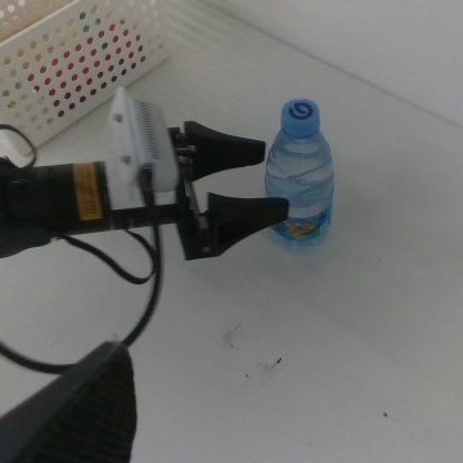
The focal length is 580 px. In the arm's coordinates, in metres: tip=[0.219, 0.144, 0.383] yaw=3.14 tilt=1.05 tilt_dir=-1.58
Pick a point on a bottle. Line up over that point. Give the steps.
Bottle: pixel (301, 180)
Going straight down, the gripper lands: below the picture
Gap right in the picture ≈ 0.013 m
Gap up in the picture ≈ 0.302 m
Picture right, in the arm's axes = (cos(yaw), sin(yaw)) = (cos(3.14), sin(3.14)) = (-1.000, 0.002)
Picture up, in the arm's axes = (-sin(yaw), cos(yaw)) = (-0.002, -1.000)
Move = gap right · picture right + gap up · picture up = 0.013 · (-1.000, 0.002) + 0.302 · (-0.002, -1.000) = (-0.014, -0.302) m
New position = tip + move = (0.219, 0.144) + (-0.014, -0.302) = (0.205, -0.158) m
Length of the move = √((-0.014)² + (-0.302)²) = 0.302 m
Lined up before moving (within 0.02 m)? 0.302 ≥ 0.02, so no
